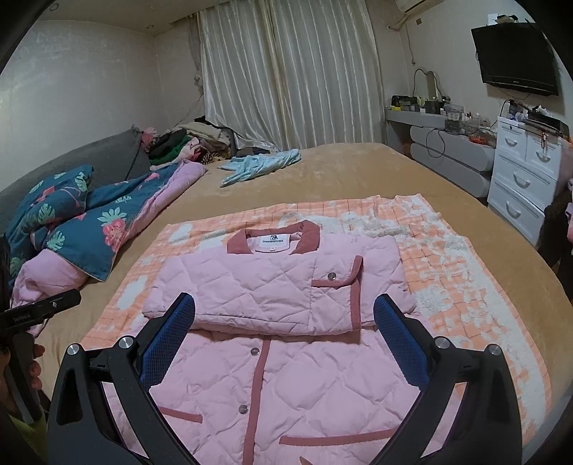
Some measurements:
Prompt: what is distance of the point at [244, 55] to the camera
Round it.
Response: 78 inches

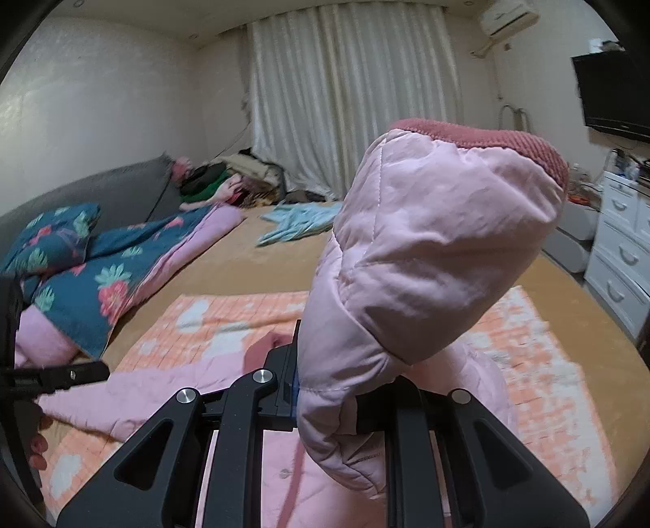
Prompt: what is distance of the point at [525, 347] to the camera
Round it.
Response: 13 inches

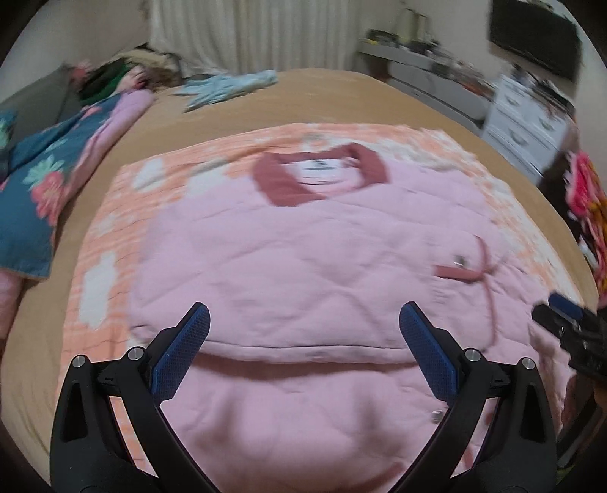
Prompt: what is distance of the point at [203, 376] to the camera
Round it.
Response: 7 inches

